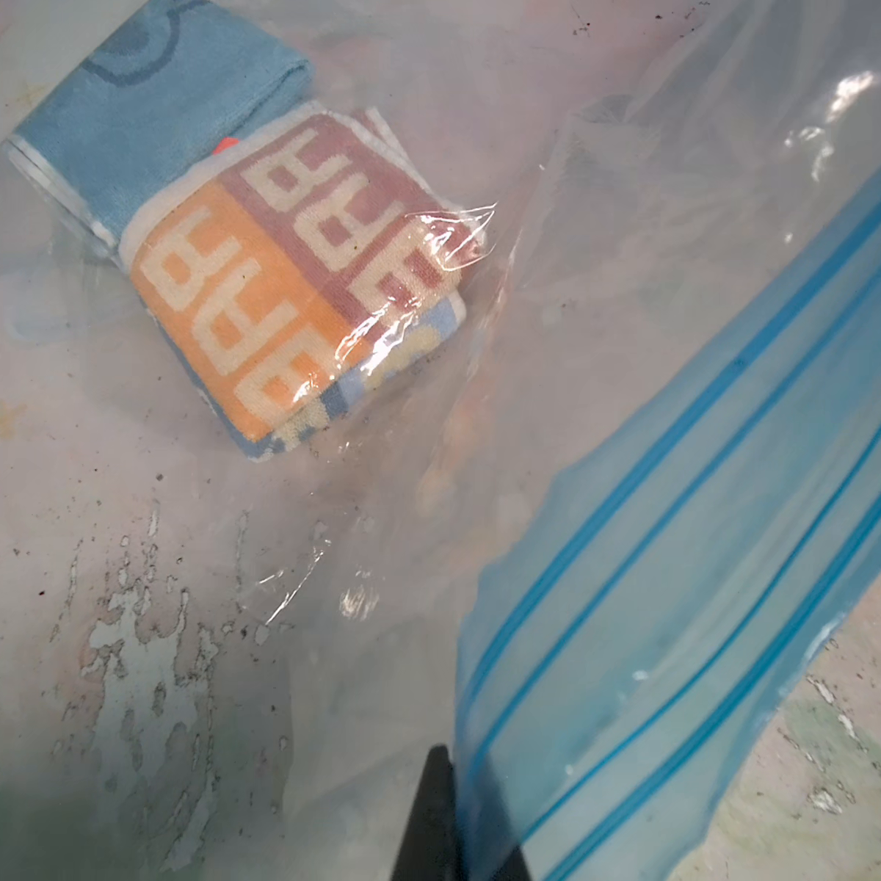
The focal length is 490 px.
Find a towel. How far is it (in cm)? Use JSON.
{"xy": [299, 255], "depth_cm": 18.9}
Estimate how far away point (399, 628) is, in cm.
20.6
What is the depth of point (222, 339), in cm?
18.3
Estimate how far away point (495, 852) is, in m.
0.067
